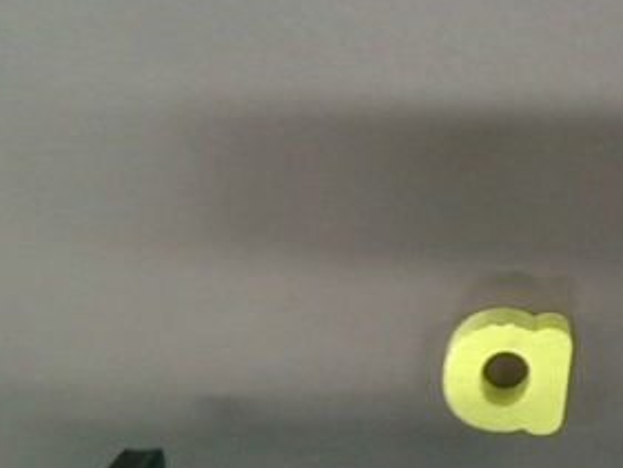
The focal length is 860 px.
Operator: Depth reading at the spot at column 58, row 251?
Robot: Its depth is about 186 mm.
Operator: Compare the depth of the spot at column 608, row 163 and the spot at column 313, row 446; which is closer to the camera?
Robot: Going with the spot at column 608, row 163.
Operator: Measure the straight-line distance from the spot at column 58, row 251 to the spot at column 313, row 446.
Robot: Straight line: 66 mm.
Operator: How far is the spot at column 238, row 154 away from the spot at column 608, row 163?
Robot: It's about 73 mm.
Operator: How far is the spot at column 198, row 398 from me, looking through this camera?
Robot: The spot at column 198, row 398 sits about 192 mm away.
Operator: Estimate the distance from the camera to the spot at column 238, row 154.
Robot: I'd estimate 173 mm.
